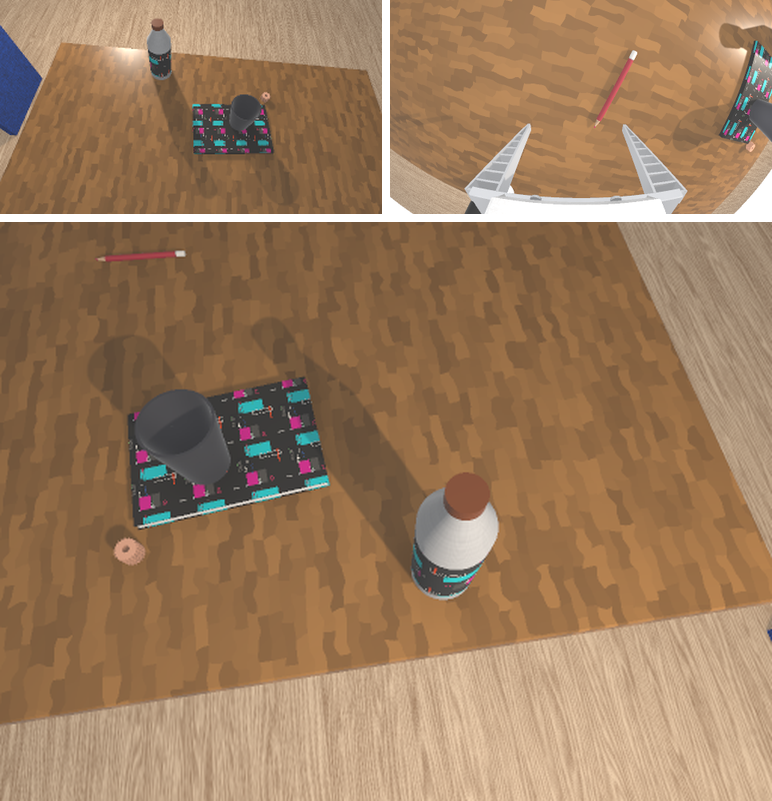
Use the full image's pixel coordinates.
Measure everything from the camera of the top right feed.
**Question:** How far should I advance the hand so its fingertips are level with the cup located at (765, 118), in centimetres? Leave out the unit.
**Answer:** 4.2

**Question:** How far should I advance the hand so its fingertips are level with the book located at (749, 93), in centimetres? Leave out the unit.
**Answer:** 9.2

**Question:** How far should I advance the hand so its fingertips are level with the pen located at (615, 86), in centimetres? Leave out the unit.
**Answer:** 8.8

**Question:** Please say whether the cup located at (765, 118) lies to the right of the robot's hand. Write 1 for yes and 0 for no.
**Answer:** 1

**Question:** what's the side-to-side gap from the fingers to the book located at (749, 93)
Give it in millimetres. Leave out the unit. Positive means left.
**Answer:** -352

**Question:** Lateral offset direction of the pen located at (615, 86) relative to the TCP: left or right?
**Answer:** right

